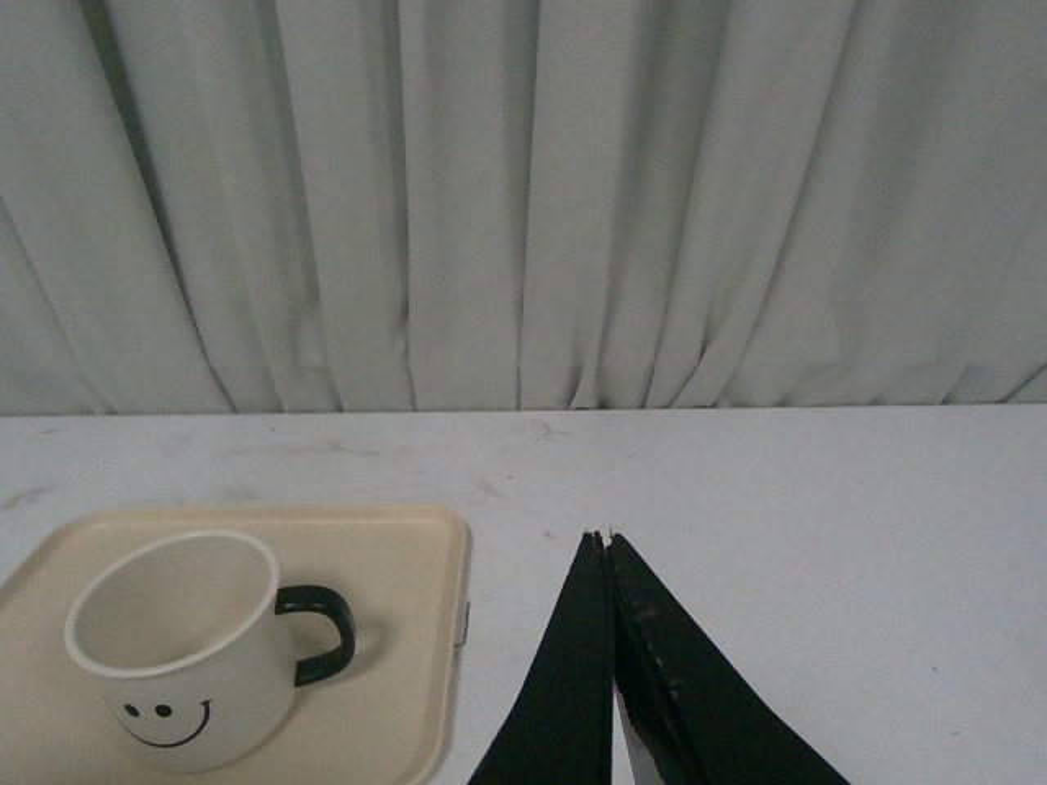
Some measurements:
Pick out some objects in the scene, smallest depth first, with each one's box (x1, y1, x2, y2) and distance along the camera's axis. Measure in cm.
- beige tray: [0, 507, 468, 785], 36.0 cm
- white smiley mug: [64, 530, 355, 772], 38.6 cm
- gray curtain: [0, 0, 1047, 414], 50.5 cm

